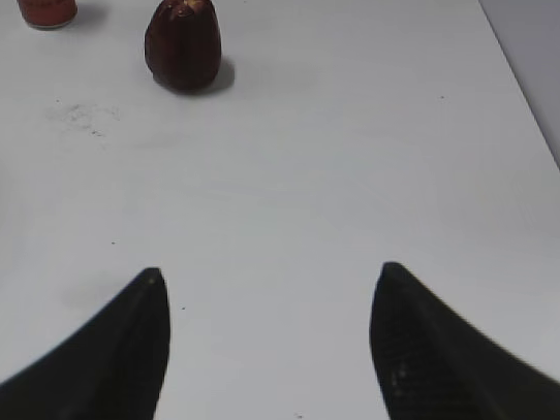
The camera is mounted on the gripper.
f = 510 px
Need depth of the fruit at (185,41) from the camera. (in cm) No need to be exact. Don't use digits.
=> forty-five centimetres
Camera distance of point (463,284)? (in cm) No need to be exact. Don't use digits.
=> thirty-seven centimetres
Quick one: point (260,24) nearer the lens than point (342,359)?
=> nope
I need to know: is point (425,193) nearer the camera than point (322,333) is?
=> nope
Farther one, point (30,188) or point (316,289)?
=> point (30,188)
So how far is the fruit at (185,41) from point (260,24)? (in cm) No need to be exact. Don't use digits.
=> sixteen centimetres
